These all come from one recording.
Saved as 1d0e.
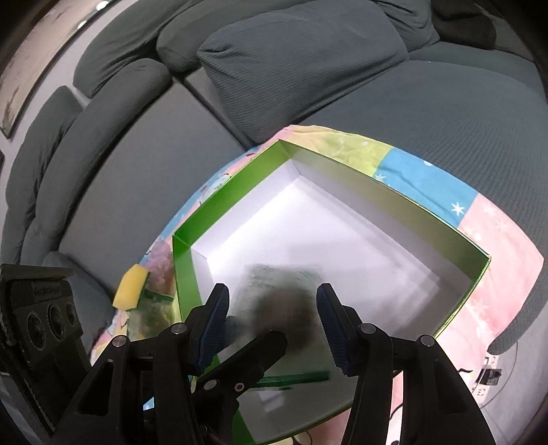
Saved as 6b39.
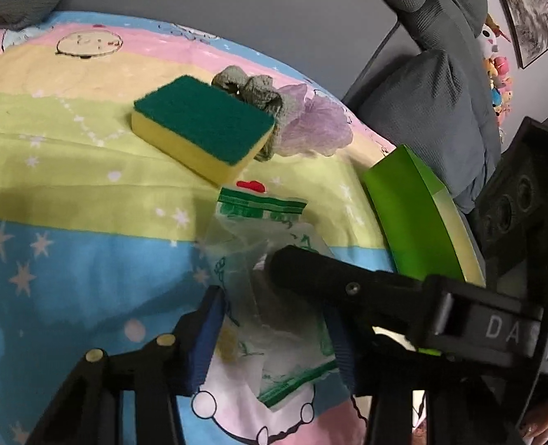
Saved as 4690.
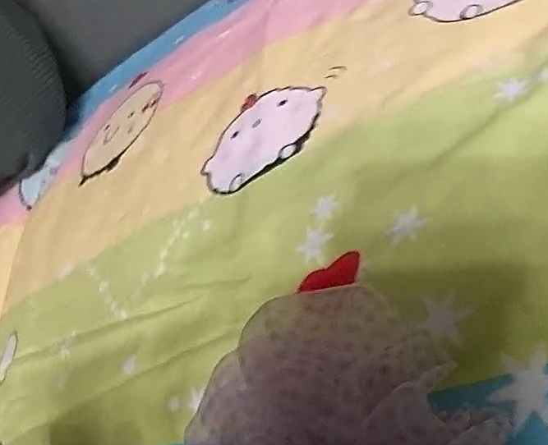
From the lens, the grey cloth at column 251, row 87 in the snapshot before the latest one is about 18.4 cm away.
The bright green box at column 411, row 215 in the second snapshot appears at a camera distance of 24.8 cm.
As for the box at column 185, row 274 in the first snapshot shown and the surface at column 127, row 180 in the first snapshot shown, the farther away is the surface at column 127, row 180 in the first snapshot shown.
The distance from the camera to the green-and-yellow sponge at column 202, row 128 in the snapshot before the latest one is 15.1 cm.
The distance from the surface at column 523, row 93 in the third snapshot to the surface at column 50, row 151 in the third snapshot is 49.5 cm.
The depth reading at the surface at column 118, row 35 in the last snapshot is 54.4 cm.
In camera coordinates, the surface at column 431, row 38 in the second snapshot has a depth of 46.6 cm.
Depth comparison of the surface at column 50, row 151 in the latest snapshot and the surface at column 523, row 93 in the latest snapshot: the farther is the surface at column 50, row 151 in the latest snapshot.
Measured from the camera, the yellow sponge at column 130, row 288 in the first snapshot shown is 24.3 cm away.
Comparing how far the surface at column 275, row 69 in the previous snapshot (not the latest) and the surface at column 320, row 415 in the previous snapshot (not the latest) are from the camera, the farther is the surface at column 275, row 69 in the previous snapshot (not the latest).
